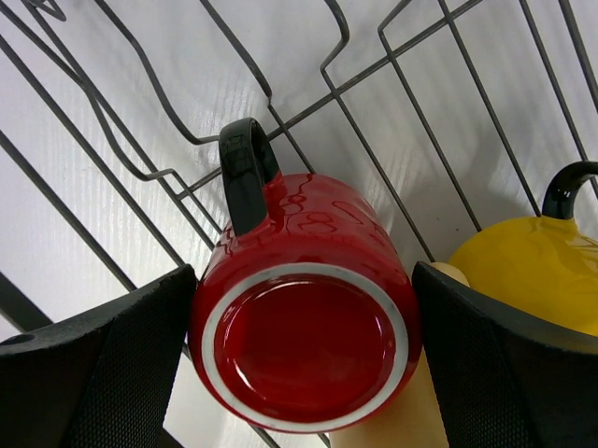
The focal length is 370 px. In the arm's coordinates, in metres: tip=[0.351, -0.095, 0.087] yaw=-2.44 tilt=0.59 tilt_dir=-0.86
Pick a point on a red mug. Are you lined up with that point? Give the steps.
Red mug: at (306, 331)
Going straight down, the gripper lands at: (300, 271)
Offset right in the image: about 0.003 m
Offset up in the image: about -0.006 m
Image right, in the arm's axes = (cos(yaw), sin(yaw)) = (cos(-2.44), sin(-2.44)) = (-0.764, -0.645)
Image up, in the arm's axes = (-sin(yaw), cos(yaw)) = (0.645, -0.764)
Move = offset right * image right + offset up * image up = 0.003 * (-0.764, -0.645) + (-0.006) * (0.645, -0.764) = (-0.006, 0.003) m
New position = tip + move = (0.351, -0.095) + (-0.006, 0.003) = (0.345, -0.092) m
Distance to move = sqrt((-0.006)^2 + 0.003^2) = 0.007 m
Lined up (within 0.02 m)? 0.007 < 0.02, so yes
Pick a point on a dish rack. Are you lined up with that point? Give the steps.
Dish rack: at (47, 14)
Going straight down, the gripper lands at: (300, 271)
Offset right in the image: about -0.131 m
Offset up in the image: about 0.113 m
Image right, in the arm's axes = (cos(yaw), sin(yaw)) = (cos(-2.44), sin(-2.44)) = (-0.764, -0.645)
Image up, in the arm's axes = (-sin(yaw), cos(yaw)) = (0.645, -0.764)
Move = offset right * image right + offset up * image up = -0.131 * (-0.764, -0.645) + 0.113 * (0.645, -0.764) = (0.173, -0.002) m
New position = tip + move = (0.351, -0.095) + (0.173, -0.002) = (0.524, -0.097) m
Distance to move = sqrt(0.173^2 + (-0.002)^2) = 0.173 m
Lined up (within 0.02 m)? 0.173 >= 0.02, so no
